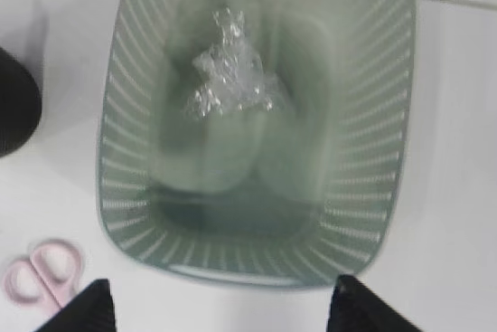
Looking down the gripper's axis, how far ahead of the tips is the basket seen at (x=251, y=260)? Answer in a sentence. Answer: Depth-wise, along the approach, the basket seen at (x=251, y=260) lies in front of the fingers by 4.8 in.
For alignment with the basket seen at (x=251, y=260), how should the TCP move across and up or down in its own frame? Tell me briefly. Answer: The gripper should go 0.8 in right and 2.7 in down.
